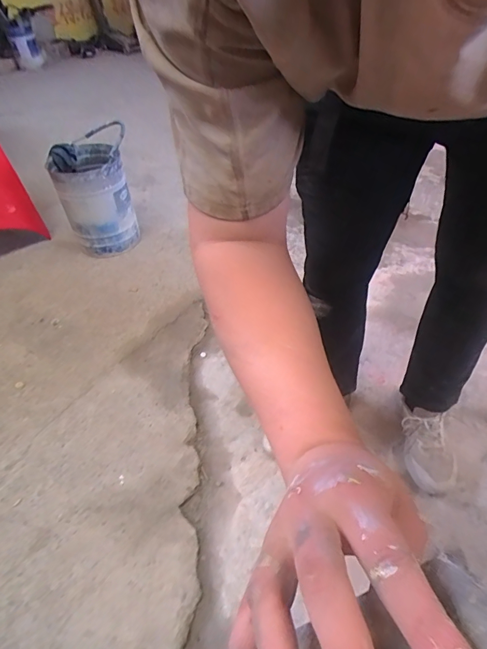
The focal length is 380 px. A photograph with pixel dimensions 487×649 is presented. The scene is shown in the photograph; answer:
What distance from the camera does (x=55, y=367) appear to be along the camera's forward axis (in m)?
1.189

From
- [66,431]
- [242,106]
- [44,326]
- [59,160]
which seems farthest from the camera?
[59,160]

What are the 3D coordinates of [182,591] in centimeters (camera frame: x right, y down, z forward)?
(-12.5, 55.0, 78.4)

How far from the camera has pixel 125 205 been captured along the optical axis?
1562 millimetres

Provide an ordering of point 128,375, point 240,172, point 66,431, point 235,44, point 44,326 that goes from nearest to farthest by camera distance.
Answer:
1. point 235,44
2. point 240,172
3. point 66,431
4. point 128,375
5. point 44,326

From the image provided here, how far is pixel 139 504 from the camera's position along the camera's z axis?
89.9 centimetres

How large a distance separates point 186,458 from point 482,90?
93.9 centimetres

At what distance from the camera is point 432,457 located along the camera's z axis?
2.932ft

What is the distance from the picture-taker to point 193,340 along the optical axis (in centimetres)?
126.6

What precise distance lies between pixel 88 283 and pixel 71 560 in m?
0.958

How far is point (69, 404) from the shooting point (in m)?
1.102

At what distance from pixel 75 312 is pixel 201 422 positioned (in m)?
0.653

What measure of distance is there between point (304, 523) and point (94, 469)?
921 millimetres

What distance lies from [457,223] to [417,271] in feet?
2.886

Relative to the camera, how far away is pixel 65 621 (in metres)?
0.748

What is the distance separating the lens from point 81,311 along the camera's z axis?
137.5 cm

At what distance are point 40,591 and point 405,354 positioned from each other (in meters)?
1.122

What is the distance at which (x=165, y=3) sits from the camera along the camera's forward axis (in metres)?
0.227

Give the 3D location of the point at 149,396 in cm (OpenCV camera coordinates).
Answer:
(-27.3, 21.0, 111.3)

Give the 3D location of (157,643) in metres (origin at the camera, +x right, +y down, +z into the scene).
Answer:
(-0.164, 0.608, 0.724)

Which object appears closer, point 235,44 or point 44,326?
point 235,44

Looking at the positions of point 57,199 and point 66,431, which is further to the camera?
point 57,199

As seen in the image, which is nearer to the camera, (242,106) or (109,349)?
(242,106)
